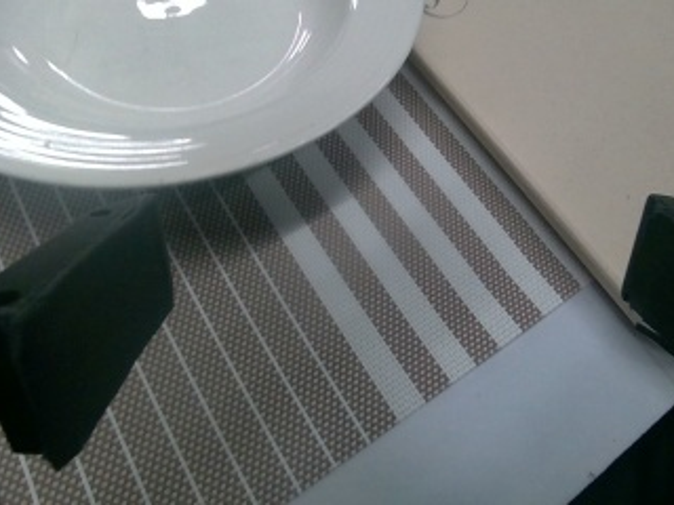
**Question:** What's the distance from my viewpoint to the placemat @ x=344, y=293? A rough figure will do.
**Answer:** 17 cm

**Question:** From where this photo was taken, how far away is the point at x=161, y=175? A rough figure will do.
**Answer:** 15 cm

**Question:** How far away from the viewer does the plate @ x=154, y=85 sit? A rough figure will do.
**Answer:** 20 cm

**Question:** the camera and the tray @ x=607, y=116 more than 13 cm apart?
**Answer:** Yes

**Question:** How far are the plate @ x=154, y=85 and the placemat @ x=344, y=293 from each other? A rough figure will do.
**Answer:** 12 cm

